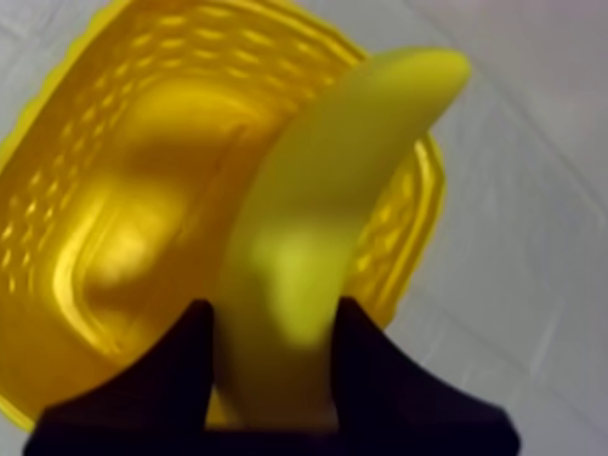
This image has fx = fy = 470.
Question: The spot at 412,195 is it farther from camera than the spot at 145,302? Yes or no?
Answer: No.

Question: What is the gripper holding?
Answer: The gripper is holding a banana.

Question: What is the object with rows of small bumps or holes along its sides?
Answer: It is a yellow plastic basket.

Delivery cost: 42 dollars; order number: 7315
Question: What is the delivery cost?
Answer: 42 dollars

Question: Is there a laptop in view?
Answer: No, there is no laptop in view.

